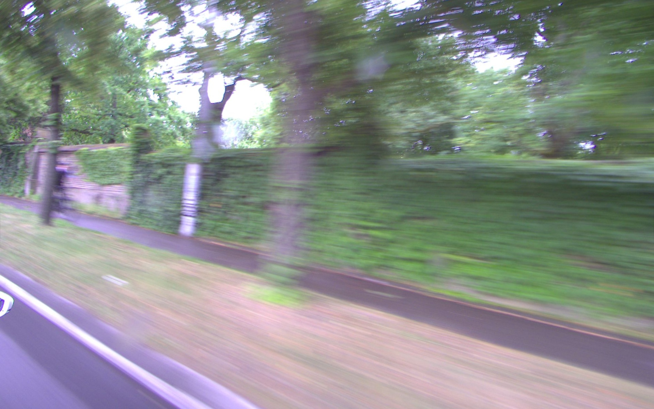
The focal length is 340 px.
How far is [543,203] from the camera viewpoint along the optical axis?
5594 millimetres

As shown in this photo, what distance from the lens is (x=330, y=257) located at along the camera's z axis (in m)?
7.29

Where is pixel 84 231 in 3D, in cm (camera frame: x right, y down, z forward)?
(-584, 41, 803)

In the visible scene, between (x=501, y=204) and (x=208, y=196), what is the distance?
7646mm

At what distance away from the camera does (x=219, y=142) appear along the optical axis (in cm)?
1246

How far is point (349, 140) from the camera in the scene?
7.73 metres

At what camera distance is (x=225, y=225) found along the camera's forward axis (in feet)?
30.3

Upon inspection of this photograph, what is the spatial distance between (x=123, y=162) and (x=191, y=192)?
4361mm

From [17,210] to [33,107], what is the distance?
26.1ft

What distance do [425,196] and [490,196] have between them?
114 cm

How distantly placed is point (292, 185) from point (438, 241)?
138 inches

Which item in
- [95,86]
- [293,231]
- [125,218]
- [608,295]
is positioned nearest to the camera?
[293,231]

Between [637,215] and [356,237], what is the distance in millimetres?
4587

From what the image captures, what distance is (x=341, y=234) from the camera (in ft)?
23.9

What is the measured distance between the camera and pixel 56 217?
381 inches

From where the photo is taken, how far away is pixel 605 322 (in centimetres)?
525

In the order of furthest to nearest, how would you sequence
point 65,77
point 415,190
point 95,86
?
point 95,86 → point 65,77 → point 415,190

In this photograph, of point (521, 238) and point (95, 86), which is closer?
point (521, 238)

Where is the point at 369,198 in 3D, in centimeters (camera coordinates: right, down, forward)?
(88, -32, 724)

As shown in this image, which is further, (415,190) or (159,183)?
(159,183)

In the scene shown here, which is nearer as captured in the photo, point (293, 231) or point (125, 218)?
point (293, 231)

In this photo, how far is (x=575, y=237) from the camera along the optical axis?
17.6ft

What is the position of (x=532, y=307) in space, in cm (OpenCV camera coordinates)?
(346, 153, 569)
